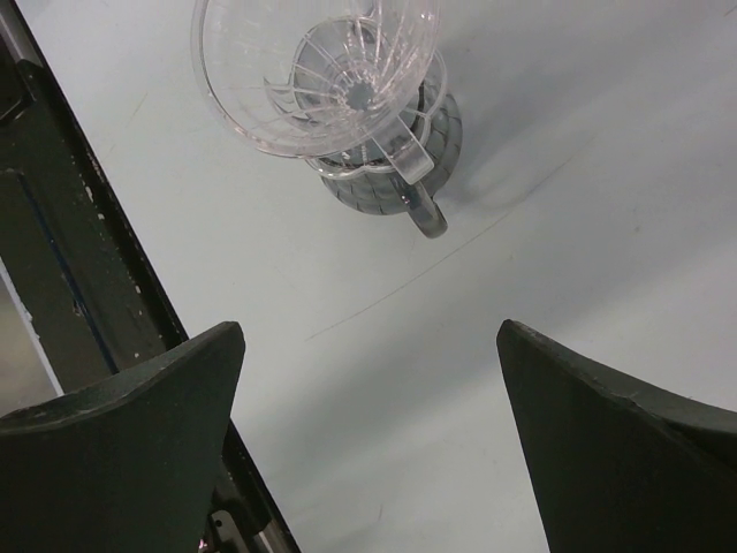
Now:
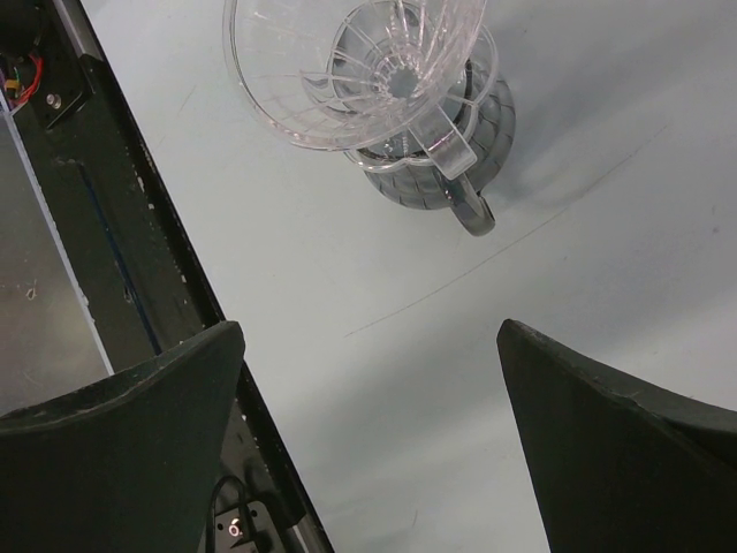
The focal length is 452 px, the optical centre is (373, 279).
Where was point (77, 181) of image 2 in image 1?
[17, 191]
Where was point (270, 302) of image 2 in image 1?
[229, 309]
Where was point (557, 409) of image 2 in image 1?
on the gripper
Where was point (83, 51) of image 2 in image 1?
[21, 56]
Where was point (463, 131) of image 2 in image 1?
[419, 141]
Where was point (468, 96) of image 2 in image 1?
[421, 108]
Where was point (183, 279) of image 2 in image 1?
[137, 289]
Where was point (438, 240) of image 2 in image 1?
[394, 243]
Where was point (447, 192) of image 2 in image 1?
[404, 198]
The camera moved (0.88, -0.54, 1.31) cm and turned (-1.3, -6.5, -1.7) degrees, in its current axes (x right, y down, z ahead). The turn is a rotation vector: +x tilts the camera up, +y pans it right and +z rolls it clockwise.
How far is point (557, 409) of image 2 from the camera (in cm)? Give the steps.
Match in image 1: it moves with the camera, so can't triangulate
Depth by eye ~ 10.3 cm
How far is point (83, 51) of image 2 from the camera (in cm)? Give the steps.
Match in image 1: (21, 56)
Lens distortion: small
With the camera's turn undone = (21, 56) rotated by (1.3, 6.5, 1.7) degrees = (100, 52)
Parallax in x = 100 - 83 = 17 px
Pixels from centre = 100 - 373 = -273 px
Depth = (focal length * move right - pixels from centre * move ahead) / parallax = (452 * 0.88 - (-273) * 1.31) / 17 = (397.76 - (-357.63)) / 17 = 755.39 / 17 = 44.4 cm
